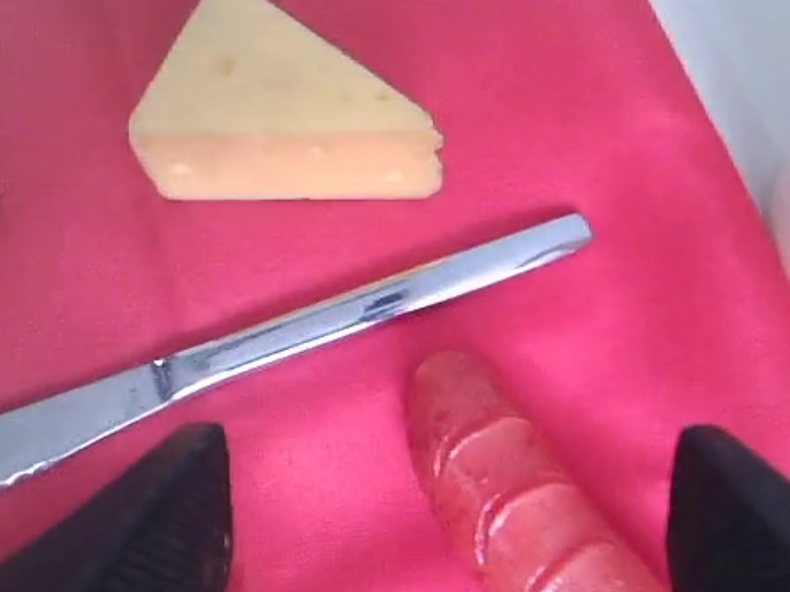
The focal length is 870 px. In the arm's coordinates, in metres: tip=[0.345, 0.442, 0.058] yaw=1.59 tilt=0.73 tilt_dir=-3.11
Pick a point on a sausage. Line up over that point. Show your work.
Sausage: at (531, 536)
Where the gripper would land: (448, 523)
Gap right in the image ≈ 0.017 m
Gap up in the image ≈ -0.003 m
Image right, in the arm's axes = (cos(yaw), sin(yaw)) = (cos(1.59), sin(1.59)) = (-0.019, 1.000)
Image up, in the arm's axes = (-sin(yaw), cos(yaw)) = (-1.000, -0.019)
Move = gap right × image right + gap up × image up = 0.017 × (-0.019, 1.000) + (-0.003) × (-1.000, -0.019) = (0.003, 0.017) m
Target = tip + move = (0.345, 0.442) + (0.003, 0.017) = (0.348, 0.459) m
Distance to move = √(0.003² + 0.017²) = 0.017 m
Lined up to begin with (within 0.02 m)? 0.017 < 0.02, so yes
